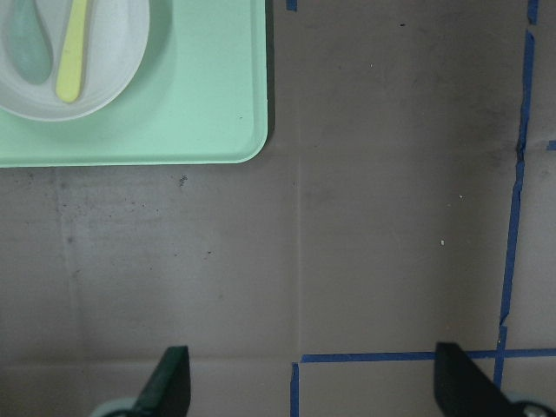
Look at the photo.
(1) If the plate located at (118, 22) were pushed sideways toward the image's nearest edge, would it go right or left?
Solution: left
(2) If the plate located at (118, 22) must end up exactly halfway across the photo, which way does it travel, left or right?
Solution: right
